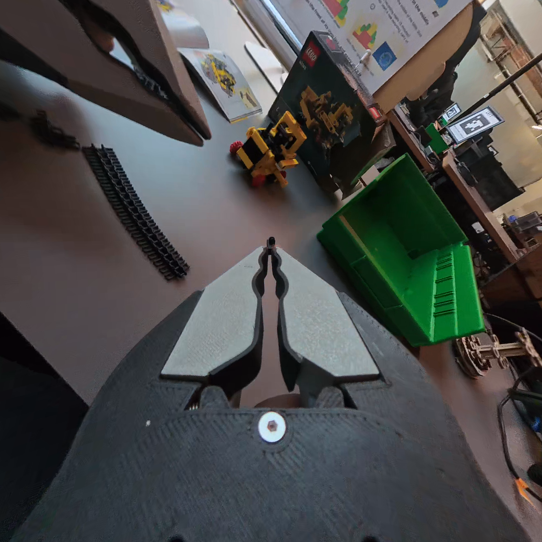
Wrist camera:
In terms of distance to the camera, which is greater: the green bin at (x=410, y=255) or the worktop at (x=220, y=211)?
green bin
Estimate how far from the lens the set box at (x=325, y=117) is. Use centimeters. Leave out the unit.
33
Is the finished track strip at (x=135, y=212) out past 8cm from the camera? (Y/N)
Y
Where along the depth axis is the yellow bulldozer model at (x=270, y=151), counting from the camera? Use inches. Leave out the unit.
10
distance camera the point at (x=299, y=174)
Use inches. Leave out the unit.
14
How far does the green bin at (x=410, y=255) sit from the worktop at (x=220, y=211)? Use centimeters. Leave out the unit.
45
